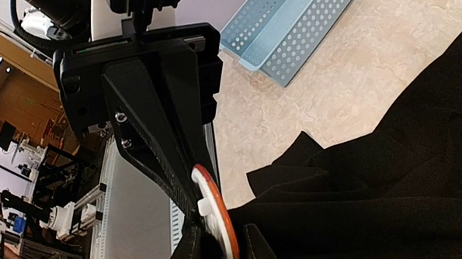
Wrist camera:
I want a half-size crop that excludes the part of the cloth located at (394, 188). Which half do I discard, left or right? right
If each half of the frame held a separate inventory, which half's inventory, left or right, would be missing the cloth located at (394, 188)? left
